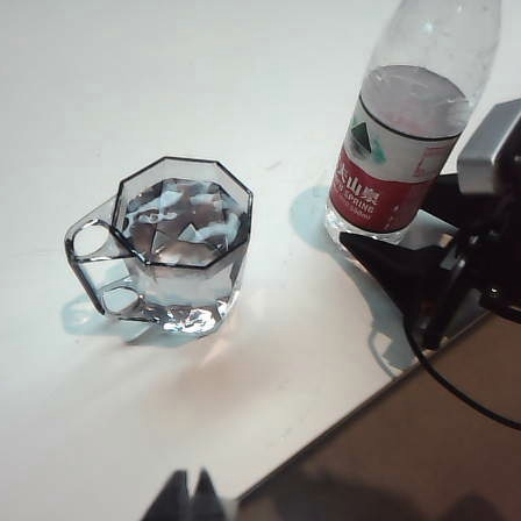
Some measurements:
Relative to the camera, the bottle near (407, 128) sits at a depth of 30.1 centimeters.
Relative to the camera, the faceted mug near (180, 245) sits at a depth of 30.8 centimeters.
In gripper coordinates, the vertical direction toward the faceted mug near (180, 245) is down.
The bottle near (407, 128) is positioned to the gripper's right.
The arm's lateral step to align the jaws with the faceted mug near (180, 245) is 2.9 centimeters left.
